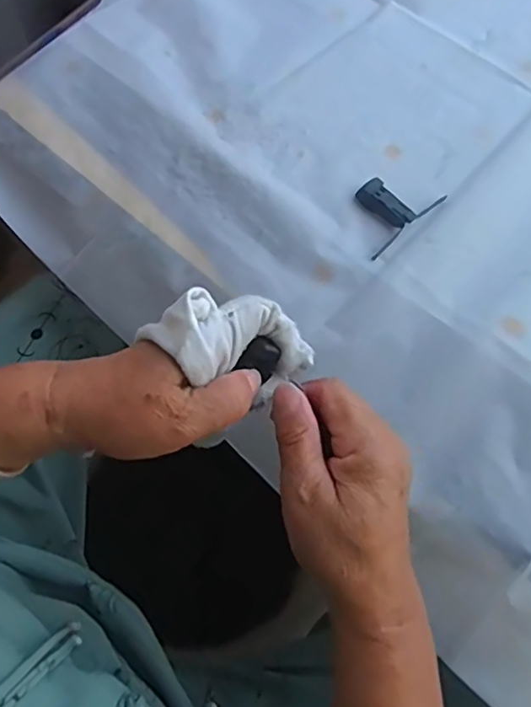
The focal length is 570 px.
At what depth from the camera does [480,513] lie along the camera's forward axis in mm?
370

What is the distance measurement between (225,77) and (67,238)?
20.4cm

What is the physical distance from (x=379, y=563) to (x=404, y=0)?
516 mm

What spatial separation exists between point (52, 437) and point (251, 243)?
21.2 cm

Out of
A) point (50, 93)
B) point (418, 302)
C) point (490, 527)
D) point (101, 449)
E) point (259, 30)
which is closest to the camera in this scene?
point (101, 449)

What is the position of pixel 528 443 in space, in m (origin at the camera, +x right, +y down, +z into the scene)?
(0.167, 0.054, 0.386)

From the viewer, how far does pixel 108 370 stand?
27.8cm

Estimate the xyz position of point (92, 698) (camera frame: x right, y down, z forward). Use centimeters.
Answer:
(-8.1, 15.7, 28.3)

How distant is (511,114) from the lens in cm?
48.7

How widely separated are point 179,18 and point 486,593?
521mm

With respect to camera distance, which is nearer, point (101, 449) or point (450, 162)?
point (101, 449)

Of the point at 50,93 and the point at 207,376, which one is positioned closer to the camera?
the point at 207,376

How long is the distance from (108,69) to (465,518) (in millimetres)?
446

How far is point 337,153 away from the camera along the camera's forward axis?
466mm

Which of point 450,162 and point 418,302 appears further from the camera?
point 450,162

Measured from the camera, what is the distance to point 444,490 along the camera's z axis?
373mm

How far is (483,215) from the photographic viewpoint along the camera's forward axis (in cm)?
44.6

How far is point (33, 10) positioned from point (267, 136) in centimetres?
25.3

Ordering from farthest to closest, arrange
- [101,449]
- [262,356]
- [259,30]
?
[259,30]
[262,356]
[101,449]

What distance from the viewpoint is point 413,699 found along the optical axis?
0.284 meters

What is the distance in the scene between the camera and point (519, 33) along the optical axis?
1.740 feet

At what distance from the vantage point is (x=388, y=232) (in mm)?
438

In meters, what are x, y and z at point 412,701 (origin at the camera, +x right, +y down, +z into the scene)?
(0.065, 0.153, 0.283)
